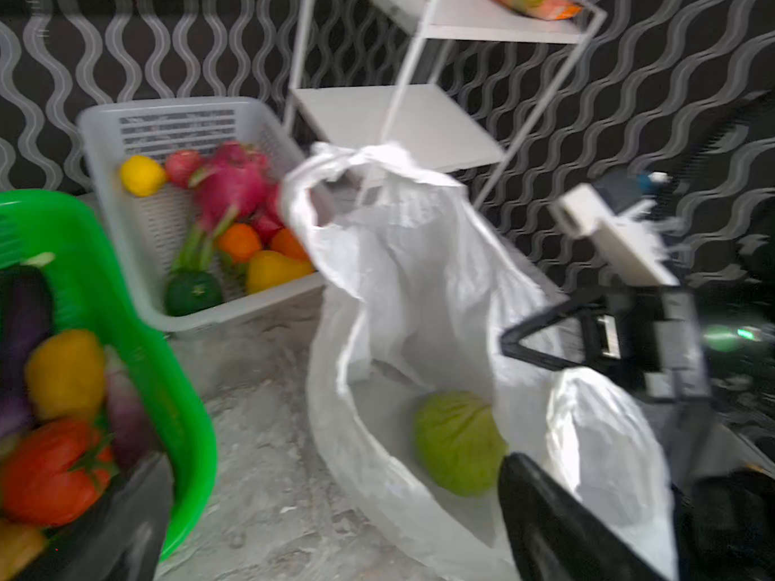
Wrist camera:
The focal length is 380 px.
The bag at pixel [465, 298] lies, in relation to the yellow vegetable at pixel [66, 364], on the right side of it in the image.
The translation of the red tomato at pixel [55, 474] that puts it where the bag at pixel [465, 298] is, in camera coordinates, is 32.7 cm right, 12.5 cm up and 3.3 cm forward.
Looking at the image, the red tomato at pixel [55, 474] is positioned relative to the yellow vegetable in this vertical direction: down.
